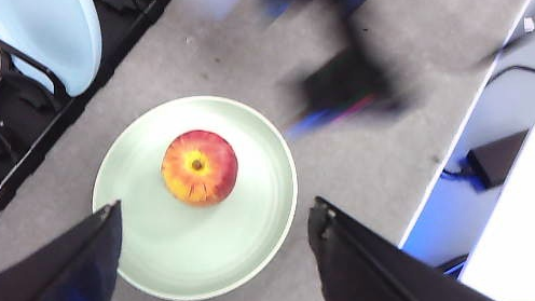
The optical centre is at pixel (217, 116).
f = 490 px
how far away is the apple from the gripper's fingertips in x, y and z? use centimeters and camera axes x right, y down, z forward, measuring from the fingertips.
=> (-1.5, 1.7, 31.7)
